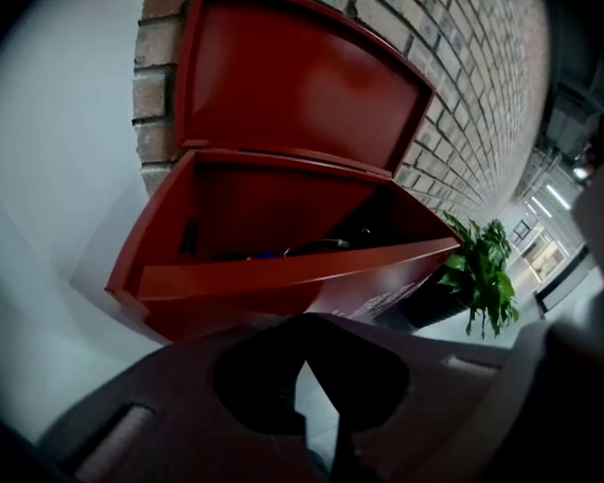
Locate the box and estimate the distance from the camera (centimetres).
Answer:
[286, 283], 6.8 cm
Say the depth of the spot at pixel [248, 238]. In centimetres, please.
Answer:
27.3
